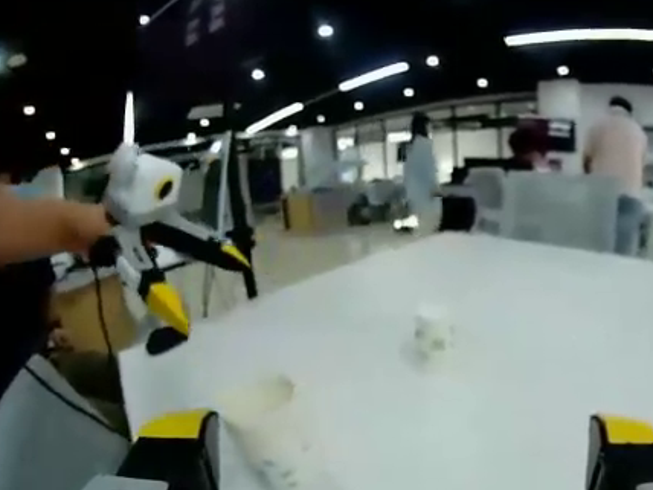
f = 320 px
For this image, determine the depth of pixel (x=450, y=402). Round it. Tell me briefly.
Pixel (x=450, y=402) sits about 0.3m away.
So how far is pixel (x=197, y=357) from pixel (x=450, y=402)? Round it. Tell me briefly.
Roughly 0.4m in a straight line.
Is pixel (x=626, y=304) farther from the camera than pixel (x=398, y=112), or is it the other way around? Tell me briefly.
Pixel (x=398, y=112), I'd say.
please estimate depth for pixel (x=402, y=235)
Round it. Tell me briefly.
About 4.8m.
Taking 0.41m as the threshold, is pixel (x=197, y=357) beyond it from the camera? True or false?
true
